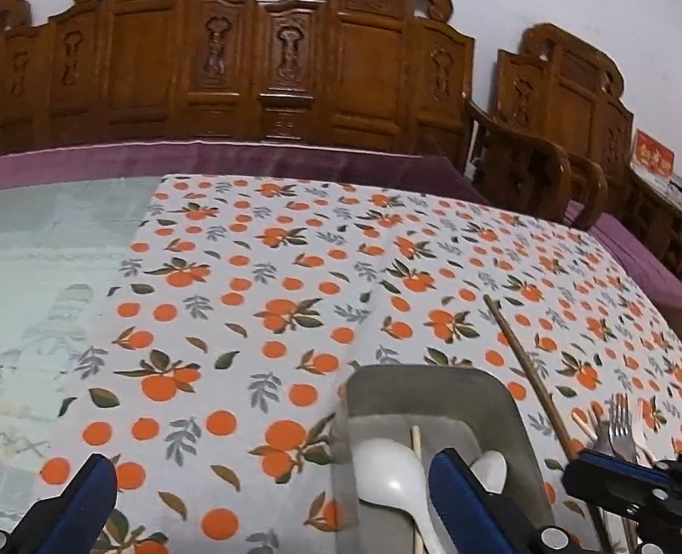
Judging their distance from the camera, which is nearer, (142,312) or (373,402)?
(373,402)

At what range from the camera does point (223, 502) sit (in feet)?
0.68

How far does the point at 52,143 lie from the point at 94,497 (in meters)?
1.41

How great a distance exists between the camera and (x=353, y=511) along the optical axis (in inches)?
6.88

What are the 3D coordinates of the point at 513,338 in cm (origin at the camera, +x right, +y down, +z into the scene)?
(18.3, 5.7, 39.4)

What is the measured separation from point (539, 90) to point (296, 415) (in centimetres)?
147.0

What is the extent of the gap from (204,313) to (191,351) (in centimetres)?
4.7

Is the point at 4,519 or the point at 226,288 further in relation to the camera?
the point at 226,288

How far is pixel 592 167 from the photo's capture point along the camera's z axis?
0.81m

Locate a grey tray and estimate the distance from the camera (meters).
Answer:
(413, 387), 0.270 meters

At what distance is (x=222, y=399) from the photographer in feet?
0.88

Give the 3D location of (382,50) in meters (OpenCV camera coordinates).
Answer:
(0.158, -0.722, 1.137)

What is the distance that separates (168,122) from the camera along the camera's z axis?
110.8cm

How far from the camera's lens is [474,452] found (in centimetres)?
26.9

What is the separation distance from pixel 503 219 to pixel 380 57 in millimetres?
769

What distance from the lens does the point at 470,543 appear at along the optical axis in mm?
80

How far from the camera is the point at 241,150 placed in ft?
3.44

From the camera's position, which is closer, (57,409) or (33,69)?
(57,409)
